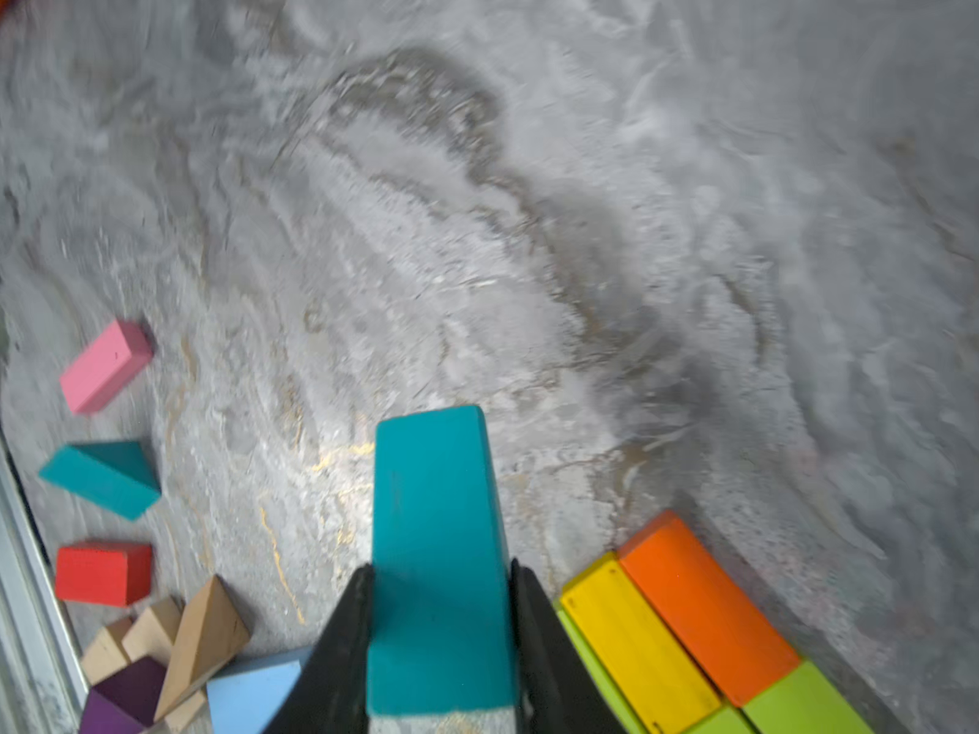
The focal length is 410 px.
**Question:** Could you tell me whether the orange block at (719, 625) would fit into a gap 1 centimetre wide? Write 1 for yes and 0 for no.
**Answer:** 0

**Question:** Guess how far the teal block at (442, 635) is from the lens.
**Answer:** 8.0 centimetres

